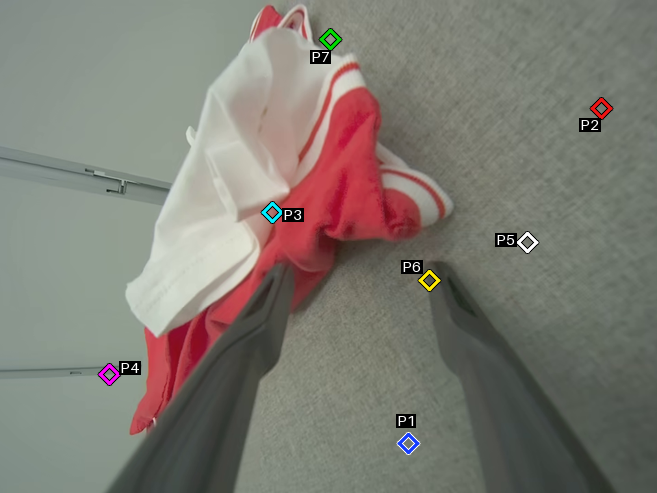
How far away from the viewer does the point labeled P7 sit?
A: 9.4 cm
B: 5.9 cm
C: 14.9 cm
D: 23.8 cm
C: 14.9 cm
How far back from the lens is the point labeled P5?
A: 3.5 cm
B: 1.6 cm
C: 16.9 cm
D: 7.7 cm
D: 7.7 cm
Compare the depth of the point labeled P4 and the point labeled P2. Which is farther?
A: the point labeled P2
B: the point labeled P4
B: the point labeled P4
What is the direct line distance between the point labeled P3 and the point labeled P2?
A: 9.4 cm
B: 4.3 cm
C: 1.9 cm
A: 9.4 cm
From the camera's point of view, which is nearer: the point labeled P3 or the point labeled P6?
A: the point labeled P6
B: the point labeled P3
A: the point labeled P6
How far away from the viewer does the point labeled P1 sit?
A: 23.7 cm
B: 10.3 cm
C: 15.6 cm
B: 10.3 cm
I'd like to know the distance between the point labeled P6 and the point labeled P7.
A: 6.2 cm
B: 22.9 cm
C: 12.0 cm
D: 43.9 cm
C: 12.0 cm
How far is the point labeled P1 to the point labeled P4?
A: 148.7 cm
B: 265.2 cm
A: 148.7 cm
